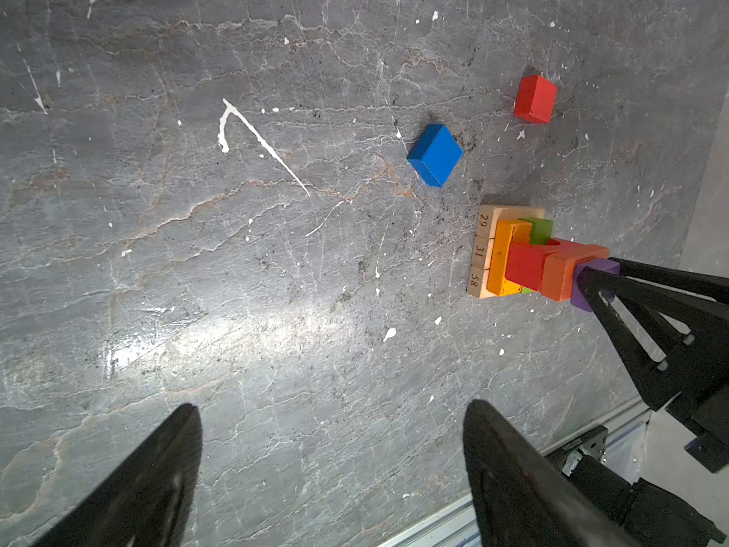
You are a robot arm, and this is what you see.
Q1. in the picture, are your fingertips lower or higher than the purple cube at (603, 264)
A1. lower

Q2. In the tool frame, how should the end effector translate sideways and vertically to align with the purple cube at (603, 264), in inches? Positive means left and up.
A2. [-8, -2]

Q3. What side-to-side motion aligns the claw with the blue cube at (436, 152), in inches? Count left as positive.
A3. -3

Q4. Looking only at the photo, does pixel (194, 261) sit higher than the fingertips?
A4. yes

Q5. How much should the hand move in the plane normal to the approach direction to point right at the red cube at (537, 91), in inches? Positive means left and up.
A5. [-7, 2]

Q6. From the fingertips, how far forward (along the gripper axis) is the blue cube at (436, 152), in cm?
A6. 17

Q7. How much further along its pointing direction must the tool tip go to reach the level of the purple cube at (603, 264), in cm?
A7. 15

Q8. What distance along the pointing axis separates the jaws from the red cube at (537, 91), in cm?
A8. 24

